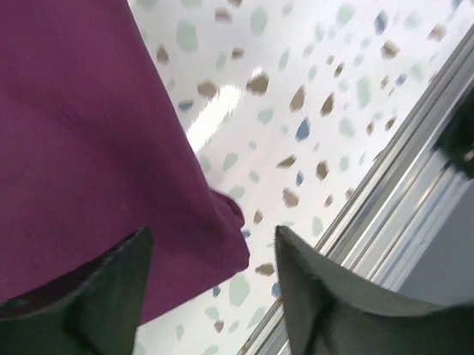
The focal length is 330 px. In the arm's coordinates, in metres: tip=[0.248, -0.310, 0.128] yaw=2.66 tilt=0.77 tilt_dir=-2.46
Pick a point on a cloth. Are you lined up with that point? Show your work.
Cloth: at (74, 156)
Spot straight below the gripper: (166, 187)
Offset right in the image ≈ -0.061 m
Offset up in the image ≈ 0.027 m
Image right, in the arm's axes = (cos(yaw), sin(yaw)) = (cos(2.66), sin(2.66)) = (-0.886, 0.463)
Image up, in the arm's axes = (-sin(yaw), cos(yaw)) = (-0.463, -0.886)
Move = offset right * image right + offset up * image up = -0.061 * (-0.886, 0.463) + 0.027 * (-0.463, -0.886) = (0.042, -0.052) m
Goal = tip + move = (0.248, -0.310) + (0.042, -0.052) = (0.290, -0.362) m
Distance to move = sqrt(0.042^2 + (-0.052)^2) = 0.067 m
Lined up (within 0.02 m)? 0.067 >= 0.02, so no
